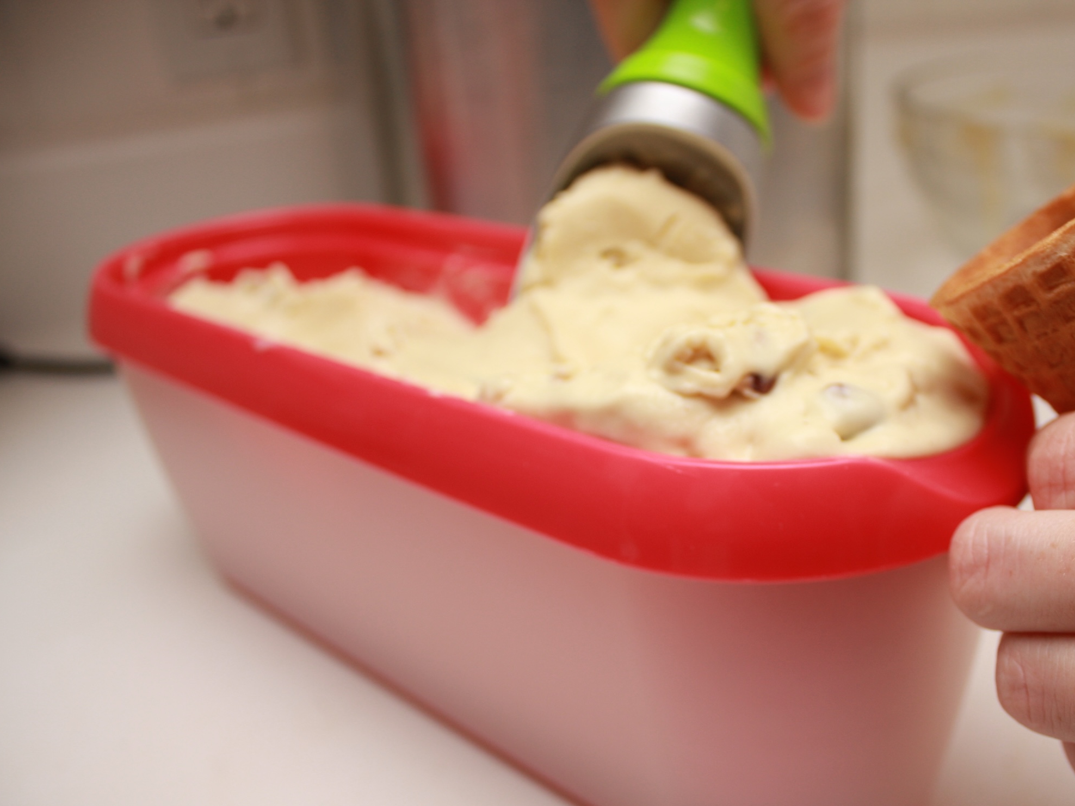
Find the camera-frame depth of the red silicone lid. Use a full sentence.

The red silicone lid is at a depth of 25.7 centimeters.

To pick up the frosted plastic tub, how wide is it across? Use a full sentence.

The frosted plastic tub is roughly 12.3 centimeters across.

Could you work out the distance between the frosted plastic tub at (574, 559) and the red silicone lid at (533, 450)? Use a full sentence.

Taking depth into account, the frosted plastic tub at (574, 559) and the red silicone lid at (533, 450) are 2.5 centimeters apart.

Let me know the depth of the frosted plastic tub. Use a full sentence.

The distance from the camera to the frosted plastic tub is 25.9 centimeters.

